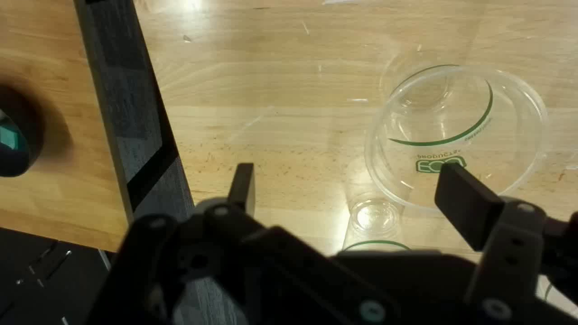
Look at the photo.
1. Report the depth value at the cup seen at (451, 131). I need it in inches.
11.6
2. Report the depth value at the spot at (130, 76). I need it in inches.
51.9
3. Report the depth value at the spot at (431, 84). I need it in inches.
10.8
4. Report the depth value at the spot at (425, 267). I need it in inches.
3.5
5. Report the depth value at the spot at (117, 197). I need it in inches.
25.6
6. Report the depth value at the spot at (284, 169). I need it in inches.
13.8
